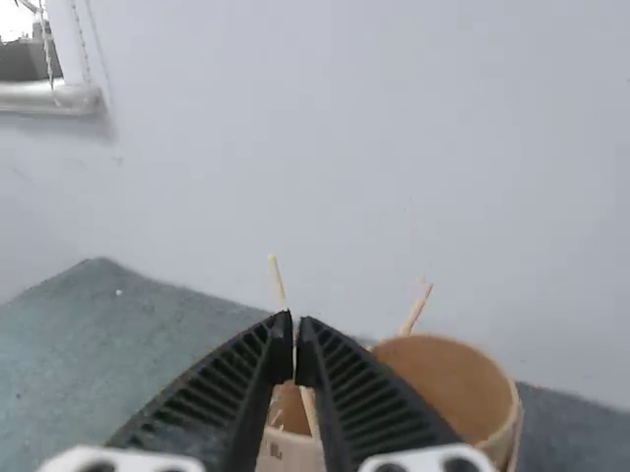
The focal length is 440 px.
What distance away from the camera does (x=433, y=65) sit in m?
0.34

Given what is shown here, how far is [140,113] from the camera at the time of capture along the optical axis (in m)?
0.49

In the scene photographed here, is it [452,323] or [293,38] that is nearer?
[293,38]

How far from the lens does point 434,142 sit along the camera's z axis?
36.8 centimetres

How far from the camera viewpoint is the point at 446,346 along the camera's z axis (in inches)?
9.45

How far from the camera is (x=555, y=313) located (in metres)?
0.40

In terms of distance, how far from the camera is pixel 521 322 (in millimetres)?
417

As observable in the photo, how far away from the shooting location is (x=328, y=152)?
0.41m

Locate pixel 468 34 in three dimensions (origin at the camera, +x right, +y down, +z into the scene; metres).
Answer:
(0.103, -0.145, 0.321)

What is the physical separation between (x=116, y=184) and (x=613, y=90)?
0.53 metres

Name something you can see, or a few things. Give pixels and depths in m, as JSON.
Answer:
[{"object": "pale wall", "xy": [394, 147], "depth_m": 0.385}, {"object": "cup", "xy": [443, 378], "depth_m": 0.248}]

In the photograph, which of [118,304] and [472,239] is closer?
[472,239]

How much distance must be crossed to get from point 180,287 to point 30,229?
11.65 inches

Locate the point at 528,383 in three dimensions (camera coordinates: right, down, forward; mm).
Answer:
(198, 143, 433)

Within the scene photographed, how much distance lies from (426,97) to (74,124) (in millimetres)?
427

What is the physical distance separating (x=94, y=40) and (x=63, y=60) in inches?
2.25

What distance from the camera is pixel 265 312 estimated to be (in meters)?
0.54

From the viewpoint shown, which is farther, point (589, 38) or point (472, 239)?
point (472, 239)
